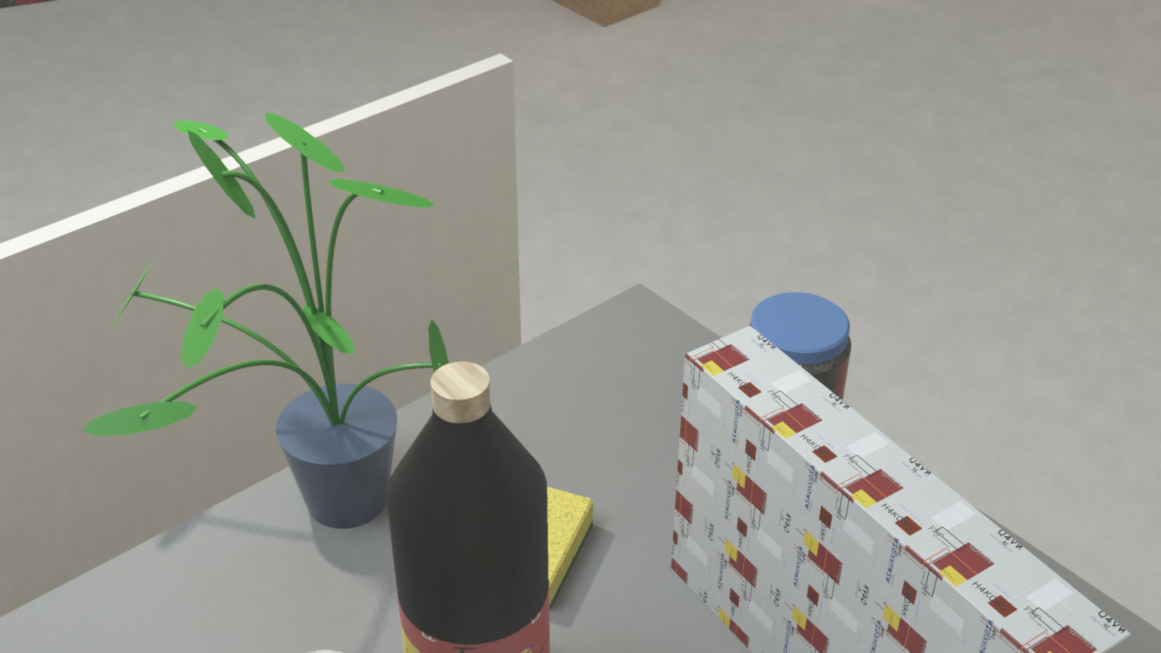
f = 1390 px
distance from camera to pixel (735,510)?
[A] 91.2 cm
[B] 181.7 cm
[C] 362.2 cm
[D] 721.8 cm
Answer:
A
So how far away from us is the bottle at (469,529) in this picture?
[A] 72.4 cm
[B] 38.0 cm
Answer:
A
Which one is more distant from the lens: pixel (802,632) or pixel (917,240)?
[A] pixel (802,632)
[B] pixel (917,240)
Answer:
B
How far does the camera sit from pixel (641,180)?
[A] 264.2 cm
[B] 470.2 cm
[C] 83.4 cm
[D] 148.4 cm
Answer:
A
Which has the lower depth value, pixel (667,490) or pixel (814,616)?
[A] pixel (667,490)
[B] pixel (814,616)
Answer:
B
